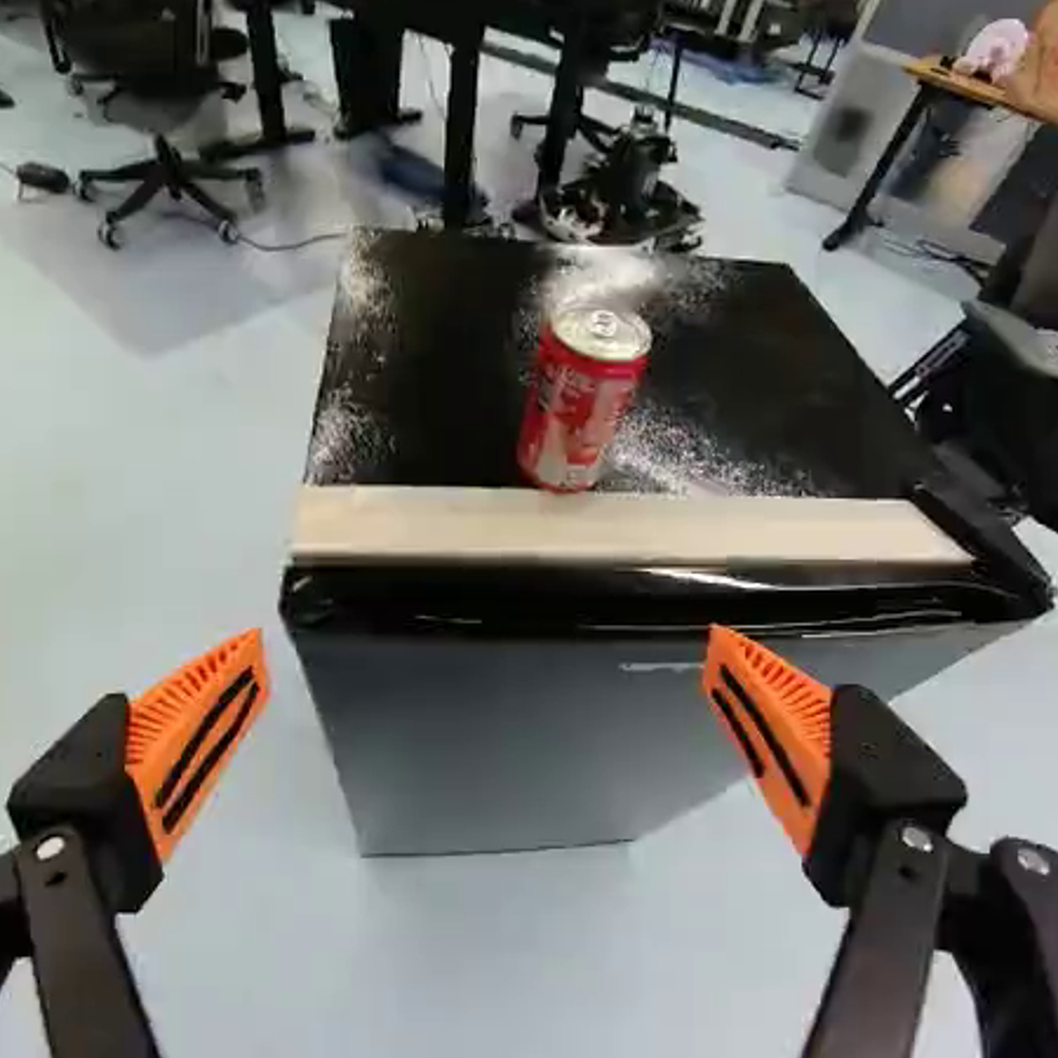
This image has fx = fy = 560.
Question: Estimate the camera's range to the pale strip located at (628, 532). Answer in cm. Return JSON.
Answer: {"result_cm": 33.7}

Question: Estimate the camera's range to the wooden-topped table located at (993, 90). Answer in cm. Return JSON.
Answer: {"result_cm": 203.4}

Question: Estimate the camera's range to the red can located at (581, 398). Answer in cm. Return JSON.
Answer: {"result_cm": 29.4}

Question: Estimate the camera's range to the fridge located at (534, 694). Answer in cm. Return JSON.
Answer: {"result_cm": 37.7}

